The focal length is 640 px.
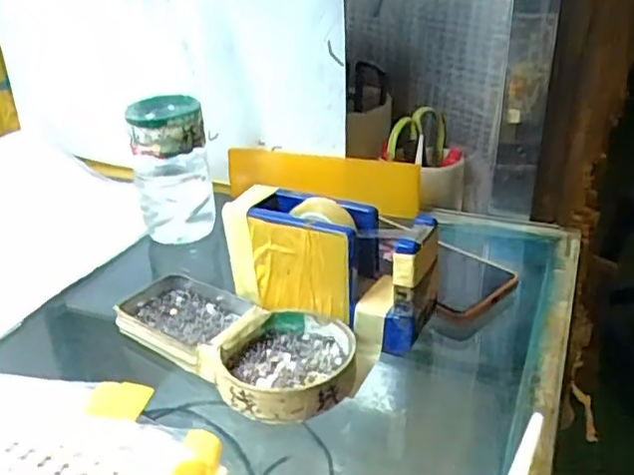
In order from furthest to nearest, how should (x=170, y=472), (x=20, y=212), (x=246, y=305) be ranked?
(x=20, y=212), (x=246, y=305), (x=170, y=472)

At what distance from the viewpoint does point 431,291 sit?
404 mm

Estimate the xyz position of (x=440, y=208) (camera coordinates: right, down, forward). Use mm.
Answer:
(116, -28, 607)

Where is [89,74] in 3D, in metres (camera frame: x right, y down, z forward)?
(-0.245, -0.175, 0.691)

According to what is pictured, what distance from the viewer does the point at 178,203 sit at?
1.850ft

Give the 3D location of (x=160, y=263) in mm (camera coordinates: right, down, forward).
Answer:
(-141, 24, 582)

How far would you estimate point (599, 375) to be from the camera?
1.65 m

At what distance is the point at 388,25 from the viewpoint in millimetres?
629

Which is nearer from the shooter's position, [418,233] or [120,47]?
[418,233]

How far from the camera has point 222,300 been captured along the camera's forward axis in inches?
18.08

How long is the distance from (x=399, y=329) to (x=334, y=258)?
5.9cm

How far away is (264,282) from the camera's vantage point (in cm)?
42.7

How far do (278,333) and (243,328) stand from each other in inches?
1.02

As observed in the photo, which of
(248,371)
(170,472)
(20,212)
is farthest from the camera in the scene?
(20,212)

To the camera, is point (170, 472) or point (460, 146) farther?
point (460, 146)

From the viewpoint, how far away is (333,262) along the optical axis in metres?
0.40

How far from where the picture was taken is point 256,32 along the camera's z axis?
58.2 cm

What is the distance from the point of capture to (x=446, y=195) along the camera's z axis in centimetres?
61.8

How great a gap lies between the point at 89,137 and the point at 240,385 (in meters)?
0.50

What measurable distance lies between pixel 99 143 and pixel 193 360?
0.45 m

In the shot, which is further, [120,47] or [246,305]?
[120,47]

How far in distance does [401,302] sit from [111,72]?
44.6 cm

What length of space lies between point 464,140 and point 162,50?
313mm
